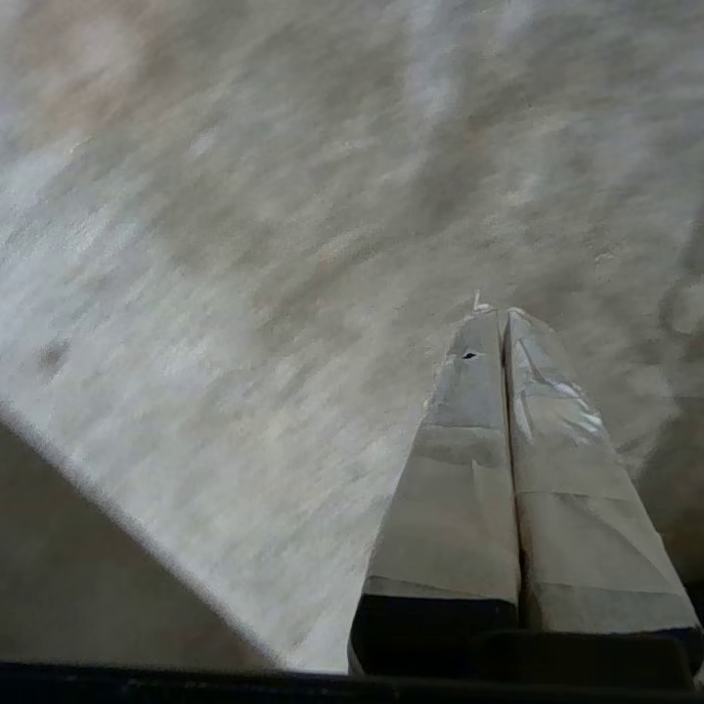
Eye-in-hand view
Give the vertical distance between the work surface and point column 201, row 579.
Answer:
about 0 cm
